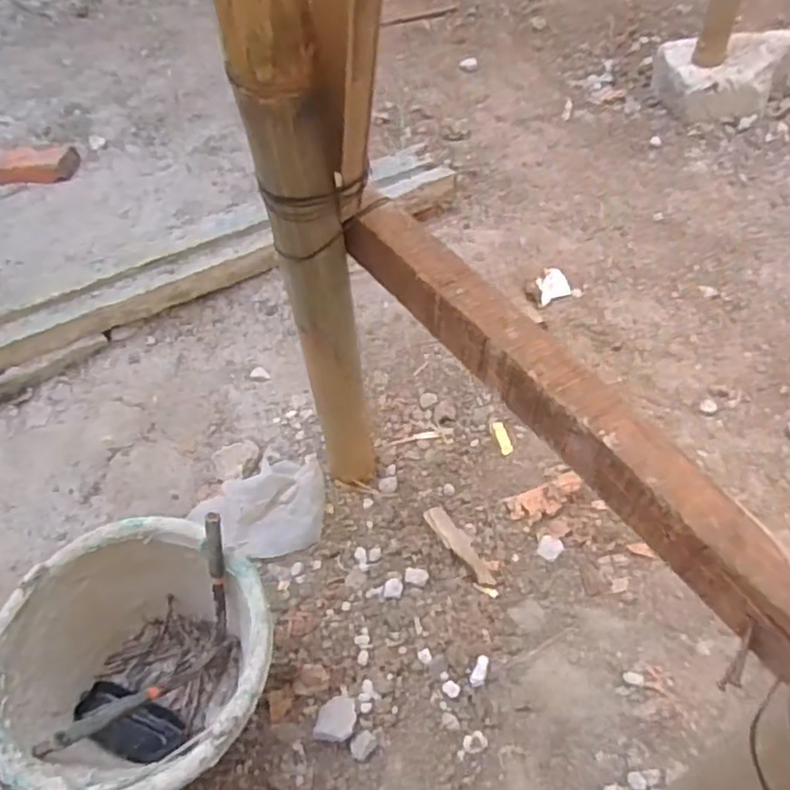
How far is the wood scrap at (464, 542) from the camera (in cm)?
86.9
